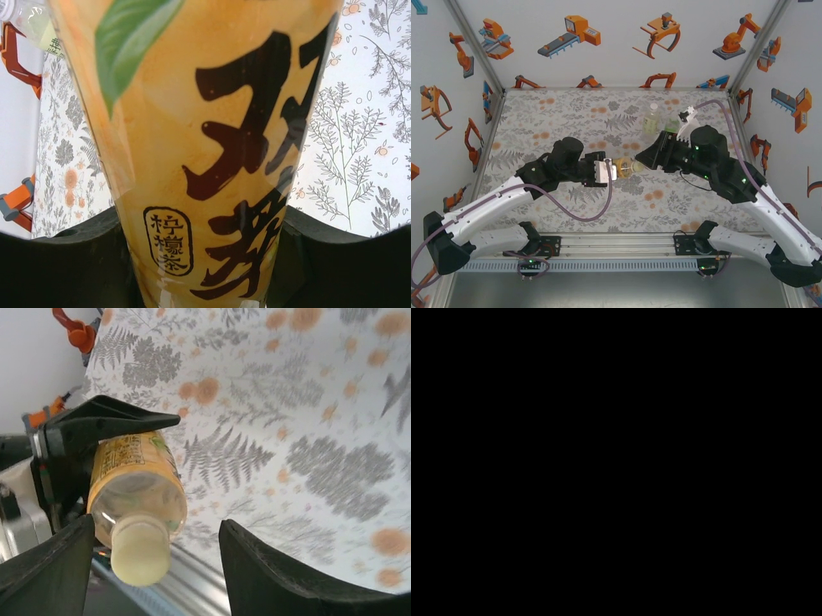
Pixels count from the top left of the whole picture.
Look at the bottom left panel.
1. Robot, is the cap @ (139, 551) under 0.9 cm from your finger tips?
No
